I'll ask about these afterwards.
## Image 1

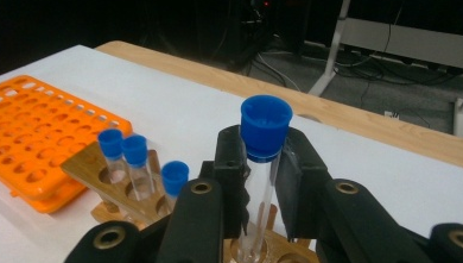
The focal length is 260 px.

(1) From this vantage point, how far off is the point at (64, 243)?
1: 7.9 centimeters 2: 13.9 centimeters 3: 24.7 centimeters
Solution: 3
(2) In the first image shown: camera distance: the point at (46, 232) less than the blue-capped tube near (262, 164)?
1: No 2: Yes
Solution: 1
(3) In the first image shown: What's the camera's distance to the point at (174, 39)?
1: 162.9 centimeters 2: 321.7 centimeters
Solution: 1
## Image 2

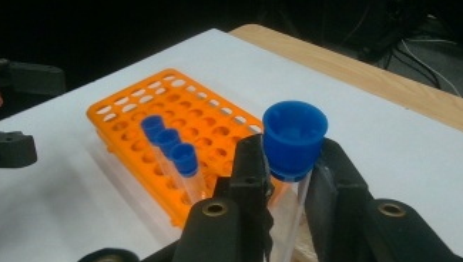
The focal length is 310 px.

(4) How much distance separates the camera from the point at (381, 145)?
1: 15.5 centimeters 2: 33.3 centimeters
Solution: 2
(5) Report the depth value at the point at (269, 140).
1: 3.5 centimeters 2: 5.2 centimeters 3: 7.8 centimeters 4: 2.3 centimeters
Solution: 3
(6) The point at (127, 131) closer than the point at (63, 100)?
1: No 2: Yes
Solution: 2
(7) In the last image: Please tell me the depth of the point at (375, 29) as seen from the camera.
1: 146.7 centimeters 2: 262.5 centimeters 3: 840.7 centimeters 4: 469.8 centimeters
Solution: 1
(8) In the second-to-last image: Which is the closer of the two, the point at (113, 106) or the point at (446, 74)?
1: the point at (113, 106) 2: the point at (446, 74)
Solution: 1
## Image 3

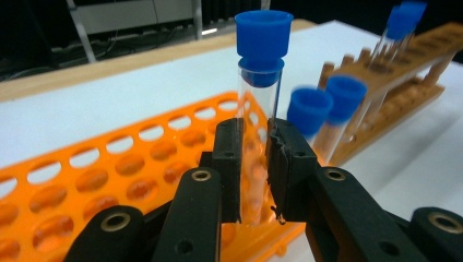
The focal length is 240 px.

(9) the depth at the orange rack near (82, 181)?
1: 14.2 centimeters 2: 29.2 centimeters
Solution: 1
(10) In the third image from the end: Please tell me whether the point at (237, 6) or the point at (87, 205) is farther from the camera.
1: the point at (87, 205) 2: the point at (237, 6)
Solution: 2
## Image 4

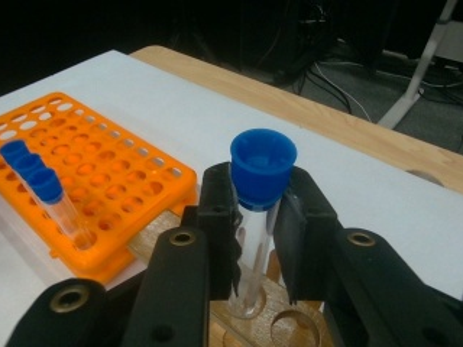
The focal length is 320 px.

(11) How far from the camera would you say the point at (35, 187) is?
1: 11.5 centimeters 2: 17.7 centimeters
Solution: 2
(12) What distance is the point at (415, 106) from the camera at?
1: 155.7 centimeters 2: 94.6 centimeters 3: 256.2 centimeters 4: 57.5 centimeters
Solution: 1
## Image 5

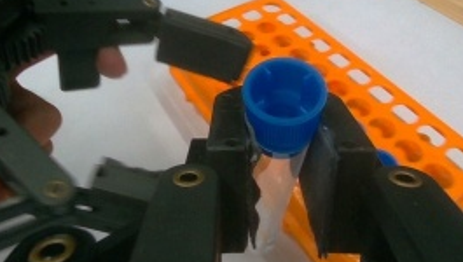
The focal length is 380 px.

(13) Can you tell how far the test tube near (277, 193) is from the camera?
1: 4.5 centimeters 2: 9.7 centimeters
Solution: 2
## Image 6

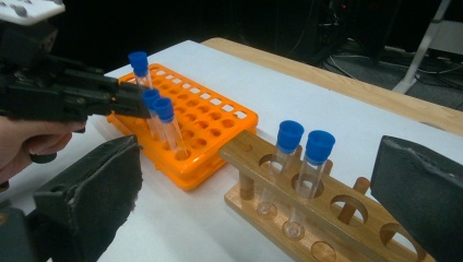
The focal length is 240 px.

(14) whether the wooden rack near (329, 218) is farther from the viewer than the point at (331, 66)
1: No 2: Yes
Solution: 1
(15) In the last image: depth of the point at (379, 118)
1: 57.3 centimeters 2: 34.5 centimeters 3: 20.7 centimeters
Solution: 2
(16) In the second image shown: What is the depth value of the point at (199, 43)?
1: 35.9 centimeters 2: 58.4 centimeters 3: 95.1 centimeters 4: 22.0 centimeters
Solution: 2
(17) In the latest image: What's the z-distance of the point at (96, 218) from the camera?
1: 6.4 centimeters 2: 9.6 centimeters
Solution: 1
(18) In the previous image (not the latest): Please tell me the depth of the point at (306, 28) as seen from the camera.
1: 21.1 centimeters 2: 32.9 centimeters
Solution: 2
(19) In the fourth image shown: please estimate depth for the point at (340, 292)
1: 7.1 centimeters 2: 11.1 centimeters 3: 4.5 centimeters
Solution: 1
